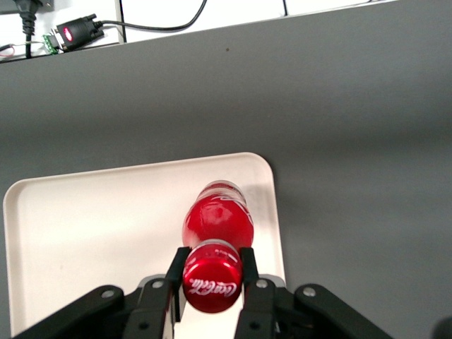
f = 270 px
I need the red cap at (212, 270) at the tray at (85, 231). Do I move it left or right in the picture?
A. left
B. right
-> A.
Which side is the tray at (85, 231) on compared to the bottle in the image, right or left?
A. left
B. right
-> A.
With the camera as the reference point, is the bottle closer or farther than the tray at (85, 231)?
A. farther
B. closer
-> B.
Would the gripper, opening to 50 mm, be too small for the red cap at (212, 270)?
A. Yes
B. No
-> B.
